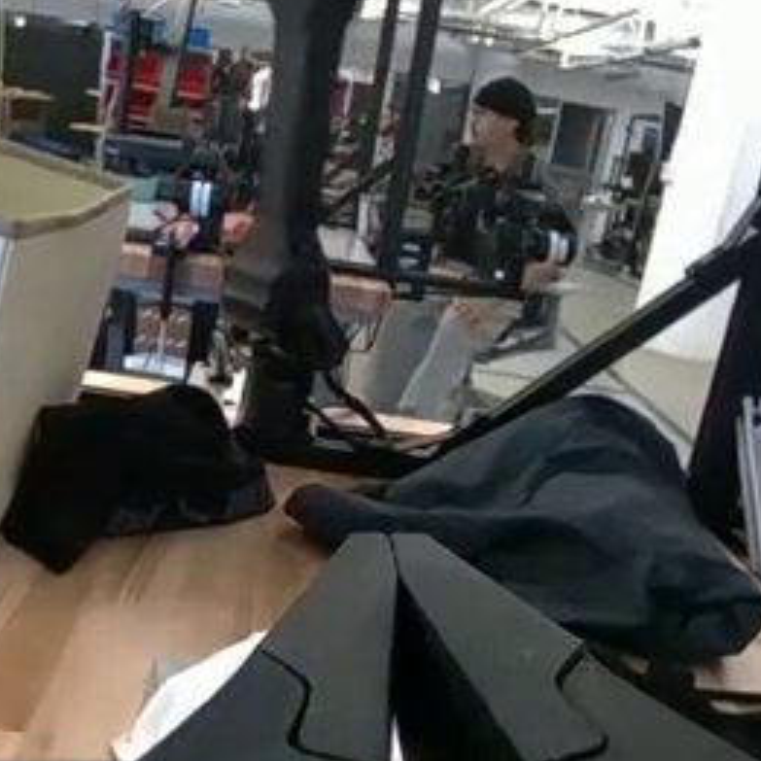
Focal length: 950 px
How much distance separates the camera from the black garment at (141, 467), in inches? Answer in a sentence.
The distance from the camera to the black garment at (141, 467) comes out to 24.2 inches.
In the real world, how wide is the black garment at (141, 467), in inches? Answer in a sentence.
The width across the black garment at (141, 467) works out to 3.7 inches.
